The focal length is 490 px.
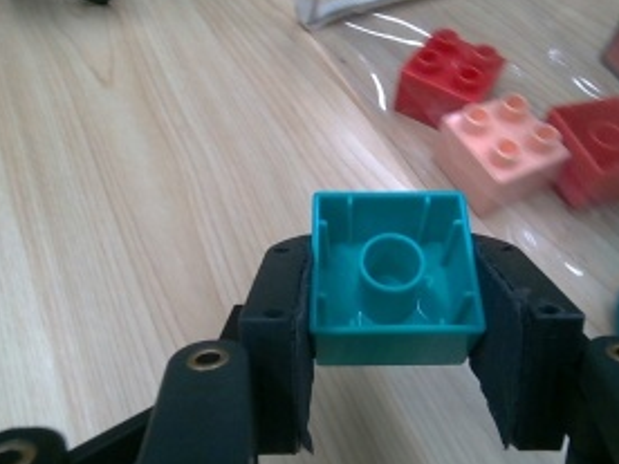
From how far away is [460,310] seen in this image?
0.09 meters

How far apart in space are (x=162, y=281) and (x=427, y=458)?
0.09m

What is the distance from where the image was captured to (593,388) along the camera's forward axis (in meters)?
0.06

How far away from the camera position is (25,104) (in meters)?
0.19

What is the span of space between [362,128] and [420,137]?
0.02 meters

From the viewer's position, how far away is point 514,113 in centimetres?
15.9

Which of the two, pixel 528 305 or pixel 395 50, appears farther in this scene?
pixel 395 50

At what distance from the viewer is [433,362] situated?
0.09 metres

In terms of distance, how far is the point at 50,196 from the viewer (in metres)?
0.17

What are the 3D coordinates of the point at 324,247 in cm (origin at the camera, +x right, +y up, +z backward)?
(0.3, -0.3, -9.7)

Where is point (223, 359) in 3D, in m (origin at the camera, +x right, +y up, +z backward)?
(-0.012, -0.018, -0.068)

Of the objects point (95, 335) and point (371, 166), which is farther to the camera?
point (371, 166)

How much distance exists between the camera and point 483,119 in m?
0.16

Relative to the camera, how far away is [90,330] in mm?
143

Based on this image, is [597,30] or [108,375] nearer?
[108,375]

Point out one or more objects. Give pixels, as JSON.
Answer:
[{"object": "teal block", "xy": [393, 279]}]

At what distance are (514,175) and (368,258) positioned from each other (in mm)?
81
